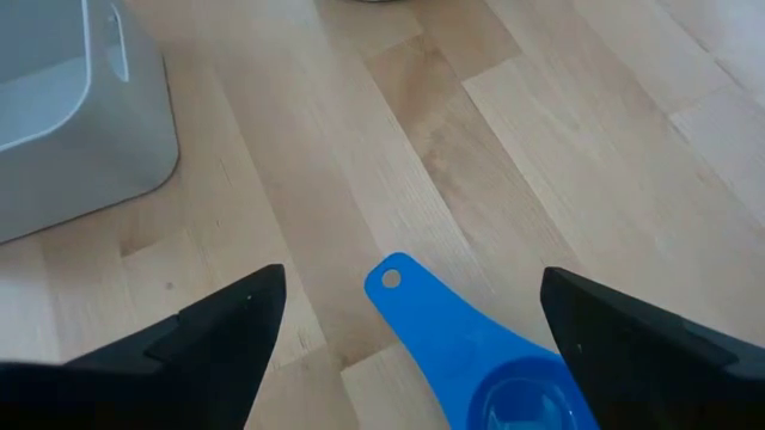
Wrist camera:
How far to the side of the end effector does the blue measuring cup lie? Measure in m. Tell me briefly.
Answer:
Just about 0.043 m right.
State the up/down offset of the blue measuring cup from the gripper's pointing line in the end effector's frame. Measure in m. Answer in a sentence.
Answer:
Nudge it 0.078 m down.
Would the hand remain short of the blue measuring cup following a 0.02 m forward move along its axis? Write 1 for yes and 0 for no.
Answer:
1
